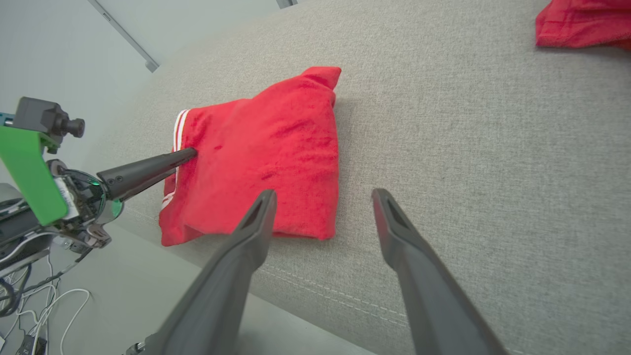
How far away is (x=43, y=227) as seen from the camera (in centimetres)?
16.4

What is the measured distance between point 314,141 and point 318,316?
140 millimetres

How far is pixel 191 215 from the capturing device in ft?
0.665

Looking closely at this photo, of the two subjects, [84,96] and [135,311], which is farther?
[84,96]

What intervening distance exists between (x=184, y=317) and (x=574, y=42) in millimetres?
258

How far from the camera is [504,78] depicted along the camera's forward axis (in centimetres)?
17.0

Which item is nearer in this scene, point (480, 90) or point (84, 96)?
point (480, 90)

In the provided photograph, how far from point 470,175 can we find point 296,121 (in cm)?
12.2

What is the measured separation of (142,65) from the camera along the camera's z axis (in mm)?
1224

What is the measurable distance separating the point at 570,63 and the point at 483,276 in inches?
5.99

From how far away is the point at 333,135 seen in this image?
0.585 ft

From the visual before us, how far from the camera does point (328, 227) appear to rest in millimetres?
166

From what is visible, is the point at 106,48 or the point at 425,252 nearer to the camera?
the point at 425,252

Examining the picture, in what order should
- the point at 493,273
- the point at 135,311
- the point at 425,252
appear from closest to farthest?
1. the point at 425,252
2. the point at 493,273
3. the point at 135,311

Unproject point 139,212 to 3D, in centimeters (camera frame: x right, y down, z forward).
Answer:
(-25.9, 5.4, 35.4)

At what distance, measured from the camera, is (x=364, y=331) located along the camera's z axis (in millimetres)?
173

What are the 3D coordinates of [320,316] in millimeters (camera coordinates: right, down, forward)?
(5, 113, 194)

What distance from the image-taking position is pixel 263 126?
185 mm

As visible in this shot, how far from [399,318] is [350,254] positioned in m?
0.050

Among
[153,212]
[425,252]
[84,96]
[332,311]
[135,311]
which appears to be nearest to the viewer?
[425,252]

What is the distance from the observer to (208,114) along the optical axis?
0.795ft

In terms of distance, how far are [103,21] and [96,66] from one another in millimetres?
212

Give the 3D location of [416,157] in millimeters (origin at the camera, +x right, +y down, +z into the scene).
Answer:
(74, -14, 175)
